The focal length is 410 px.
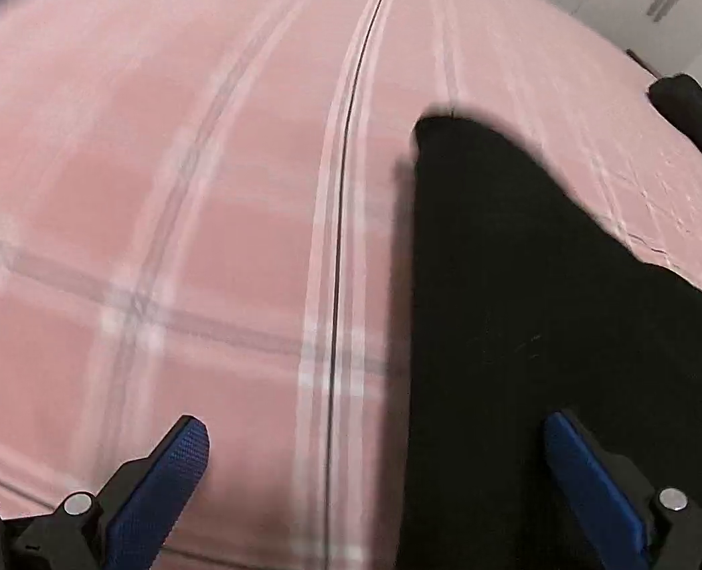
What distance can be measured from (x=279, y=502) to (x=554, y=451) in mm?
97

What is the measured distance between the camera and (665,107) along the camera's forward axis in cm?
68.7

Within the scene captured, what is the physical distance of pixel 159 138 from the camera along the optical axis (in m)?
0.199

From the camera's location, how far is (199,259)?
171mm

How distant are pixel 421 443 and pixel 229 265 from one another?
4.23 inches

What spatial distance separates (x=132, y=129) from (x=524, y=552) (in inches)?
10.48

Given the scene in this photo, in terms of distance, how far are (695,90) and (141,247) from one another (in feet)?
3.637

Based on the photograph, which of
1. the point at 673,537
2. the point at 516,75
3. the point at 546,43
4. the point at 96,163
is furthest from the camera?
the point at 546,43

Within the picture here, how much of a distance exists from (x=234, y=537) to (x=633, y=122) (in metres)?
0.756

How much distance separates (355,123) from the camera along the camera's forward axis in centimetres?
25.5

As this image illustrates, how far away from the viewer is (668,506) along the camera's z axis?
0.060 metres

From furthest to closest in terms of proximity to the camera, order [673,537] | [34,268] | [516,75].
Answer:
[516,75]
[34,268]
[673,537]

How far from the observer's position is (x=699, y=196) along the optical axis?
50.8 centimetres

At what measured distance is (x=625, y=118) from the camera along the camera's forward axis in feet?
1.731

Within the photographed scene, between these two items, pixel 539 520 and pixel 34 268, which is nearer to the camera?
pixel 539 520

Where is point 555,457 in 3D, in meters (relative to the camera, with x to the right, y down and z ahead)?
(0.067, 0.057, 0.117)

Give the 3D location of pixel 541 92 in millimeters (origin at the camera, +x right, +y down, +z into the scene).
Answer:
(223, -231, 416)

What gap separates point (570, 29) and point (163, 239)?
1133 mm

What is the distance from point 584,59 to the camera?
65.2cm

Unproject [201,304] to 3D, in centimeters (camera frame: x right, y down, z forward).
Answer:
(-6.1, 0.8, 16.1)

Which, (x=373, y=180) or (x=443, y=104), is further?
(x=443, y=104)

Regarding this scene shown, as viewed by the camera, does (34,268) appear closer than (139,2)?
Yes

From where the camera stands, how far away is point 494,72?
0.396m
